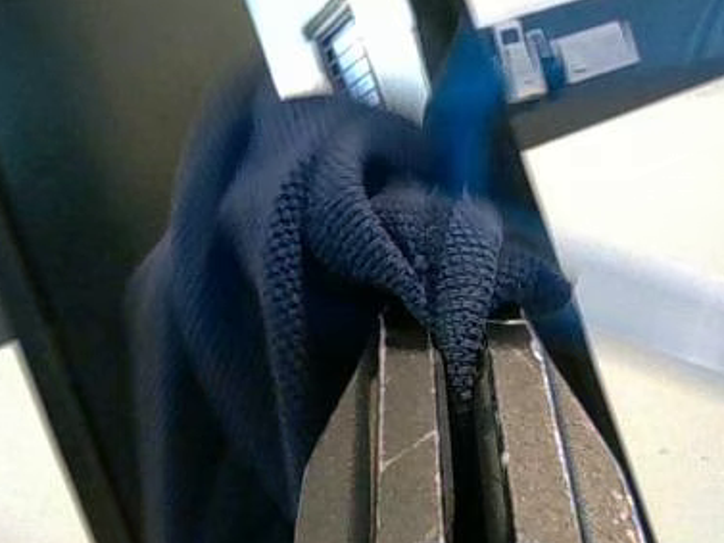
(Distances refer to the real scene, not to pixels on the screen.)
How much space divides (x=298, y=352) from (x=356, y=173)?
2.4cm

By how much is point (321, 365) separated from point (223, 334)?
2.0 centimetres

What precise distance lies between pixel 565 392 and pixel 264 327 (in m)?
0.04

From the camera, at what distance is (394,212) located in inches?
3.82

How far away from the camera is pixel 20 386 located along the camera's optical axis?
931 mm

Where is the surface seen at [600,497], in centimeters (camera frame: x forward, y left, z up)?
(7.1, -2.2, -2.0)

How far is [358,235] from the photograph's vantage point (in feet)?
0.30

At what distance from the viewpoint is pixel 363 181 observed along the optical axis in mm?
100

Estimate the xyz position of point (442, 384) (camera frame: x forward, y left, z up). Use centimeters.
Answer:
(8.1, -0.8, -1.2)

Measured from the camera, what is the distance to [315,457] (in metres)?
0.08

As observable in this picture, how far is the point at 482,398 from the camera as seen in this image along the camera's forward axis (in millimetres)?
81

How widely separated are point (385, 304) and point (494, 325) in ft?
0.04

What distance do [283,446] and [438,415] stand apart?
0.03 metres

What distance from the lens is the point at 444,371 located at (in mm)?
83

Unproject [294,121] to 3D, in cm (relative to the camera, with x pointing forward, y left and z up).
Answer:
(11.0, 1.0, 2.2)

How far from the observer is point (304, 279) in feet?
0.31

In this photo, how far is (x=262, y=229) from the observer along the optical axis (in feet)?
0.32

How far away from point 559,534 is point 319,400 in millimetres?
37
